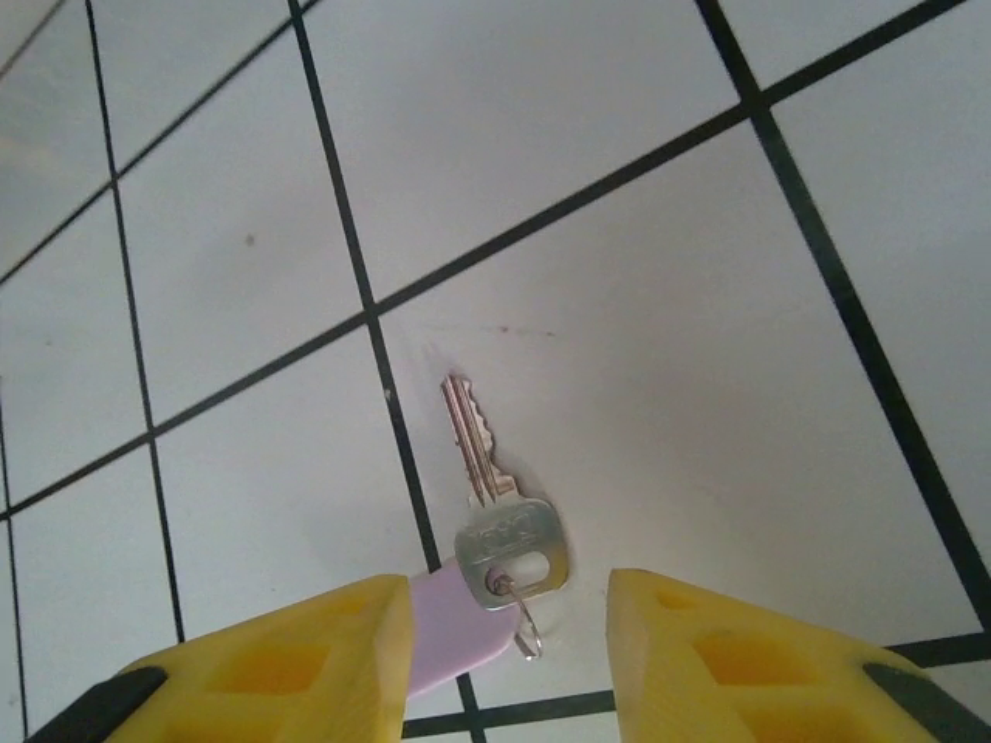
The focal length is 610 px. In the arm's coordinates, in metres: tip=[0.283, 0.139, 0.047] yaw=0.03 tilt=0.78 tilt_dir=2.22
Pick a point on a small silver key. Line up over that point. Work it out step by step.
Small silver key: pixel (502, 534)
Where the gripper would land: (592, 570)
Offset right in the picture ≈ -0.019 m
Offset up in the picture ≈ 0.007 m
Picture right, in the arm's axes = (cos(yaw), sin(yaw)) = (cos(0.03), sin(0.03)) = (1.000, 0.030)
Picture up, in the arm's axes = (-sin(yaw), cos(yaw)) = (-0.030, 1.000)
Move = offset right · picture right + offset up · picture up = -0.019 · (1.000, 0.030) + 0.007 · (-0.030, 1.000) = (-0.019, 0.006) m
New position = tip + move = (0.283, 0.139) + (-0.019, 0.006) = (0.264, 0.145) m
Distance to move = √((-0.019)² + 0.006²) = 0.01992 m
Lined up before the move (within 0.02 m)? 0.01992 < 0.02, so yes
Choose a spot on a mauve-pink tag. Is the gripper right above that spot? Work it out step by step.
Mauve-pink tag: pixel (459, 615)
Where the gripper would land: (592, 570)
Offset right in the picture ≈ -0.030 m
Offset up in the picture ≈ -0.011 m
Picture right, in the arm's axes = (cos(yaw), sin(yaw)) = (cos(0.03), sin(0.03)) = (1.000, 0.030)
Picture up, in the arm's axes = (-sin(yaw), cos(yaw)) = (-0.030, 1.000)
Move = offset right · picture right + offset up · picture up = -0.030 · (1.000, 0.030) + (-0.011) · (-0.030, 1.000) = (-0.030, -0.012) m
New position = tip + move = (0.283, 0.139) + (-0.030, -0.012) = (0.253, 0.127) m
Distance to move = √((-0.030)² + (-0.012)²) = 0.032 m
Lined up (within 0.02 m)? 0.032 ≥ 0.02, so no
